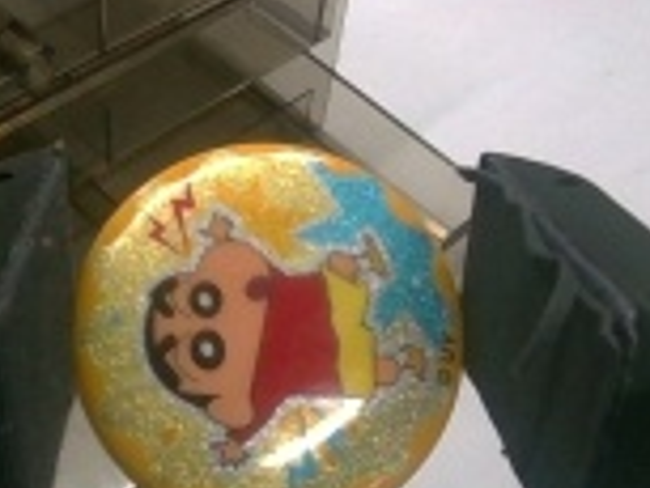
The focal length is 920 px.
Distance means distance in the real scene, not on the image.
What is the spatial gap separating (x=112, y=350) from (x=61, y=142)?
0.355 feet

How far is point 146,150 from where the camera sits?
0.744 ft

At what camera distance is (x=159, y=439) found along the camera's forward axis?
0.101 m

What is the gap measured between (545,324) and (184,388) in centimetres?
3.9

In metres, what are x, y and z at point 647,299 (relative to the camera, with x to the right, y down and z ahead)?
(0.028, 0.005, 0.085)

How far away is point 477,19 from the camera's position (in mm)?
340

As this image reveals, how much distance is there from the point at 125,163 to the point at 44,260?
132 mm

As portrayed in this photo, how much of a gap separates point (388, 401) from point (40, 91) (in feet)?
0.367

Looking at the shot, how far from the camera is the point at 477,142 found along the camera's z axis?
0.300 meters

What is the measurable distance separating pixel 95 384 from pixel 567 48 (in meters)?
0.271

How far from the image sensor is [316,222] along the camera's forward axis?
4.24 inches

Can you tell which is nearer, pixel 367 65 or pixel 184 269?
pixel 184 269

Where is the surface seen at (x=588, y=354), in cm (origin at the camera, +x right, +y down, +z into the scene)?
(2.4, 1.0, 8.9)

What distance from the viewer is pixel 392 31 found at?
1.080 ft

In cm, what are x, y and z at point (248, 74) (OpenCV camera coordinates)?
(-2.1, -4.4, 24.1)

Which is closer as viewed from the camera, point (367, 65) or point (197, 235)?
point (197, 235)

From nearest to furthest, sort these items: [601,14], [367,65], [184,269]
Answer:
[184,269] → [367,65] → [601,14]

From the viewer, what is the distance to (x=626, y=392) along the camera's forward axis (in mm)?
84

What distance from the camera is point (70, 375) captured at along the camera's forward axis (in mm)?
101

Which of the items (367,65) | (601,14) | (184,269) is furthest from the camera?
(601,14)

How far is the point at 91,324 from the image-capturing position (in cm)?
10.3
